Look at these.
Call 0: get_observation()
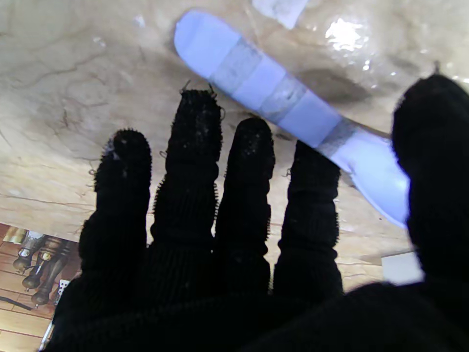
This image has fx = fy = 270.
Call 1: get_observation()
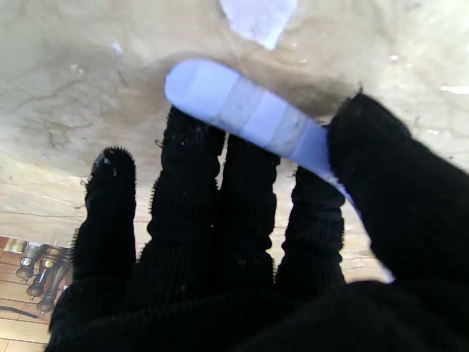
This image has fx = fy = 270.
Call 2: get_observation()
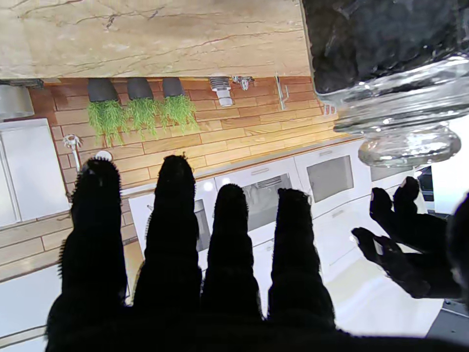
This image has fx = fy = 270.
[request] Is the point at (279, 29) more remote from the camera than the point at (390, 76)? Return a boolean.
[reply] True
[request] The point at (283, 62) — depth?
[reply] Approximately 56.5cm
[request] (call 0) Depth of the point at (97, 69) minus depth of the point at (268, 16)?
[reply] Approximately 2.3cm
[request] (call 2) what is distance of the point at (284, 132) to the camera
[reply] Approximately 83.3cm
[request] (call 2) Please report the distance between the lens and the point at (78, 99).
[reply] Approximately 50.6cm
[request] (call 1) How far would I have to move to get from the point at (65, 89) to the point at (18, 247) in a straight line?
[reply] Approximately 53.4cm
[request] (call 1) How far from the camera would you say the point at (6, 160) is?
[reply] Approximately 15.2cm
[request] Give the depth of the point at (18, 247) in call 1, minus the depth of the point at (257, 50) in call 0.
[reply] 38.2cm
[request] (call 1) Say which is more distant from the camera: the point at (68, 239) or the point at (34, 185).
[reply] The point at (68, 239)
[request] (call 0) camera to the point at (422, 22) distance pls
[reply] Approximately 8.0cm
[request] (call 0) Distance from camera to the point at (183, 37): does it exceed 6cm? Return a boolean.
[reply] True
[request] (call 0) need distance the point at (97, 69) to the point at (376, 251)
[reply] Approximately 24.6cm
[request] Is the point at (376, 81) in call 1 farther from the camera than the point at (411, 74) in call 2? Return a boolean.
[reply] False
